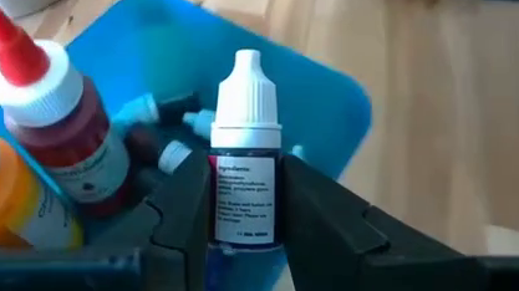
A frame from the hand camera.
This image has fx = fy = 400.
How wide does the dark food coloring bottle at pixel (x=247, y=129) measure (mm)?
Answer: 16
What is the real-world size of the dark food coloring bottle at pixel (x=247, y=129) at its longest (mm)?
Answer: 49
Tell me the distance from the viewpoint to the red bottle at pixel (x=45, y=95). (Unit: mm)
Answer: 137
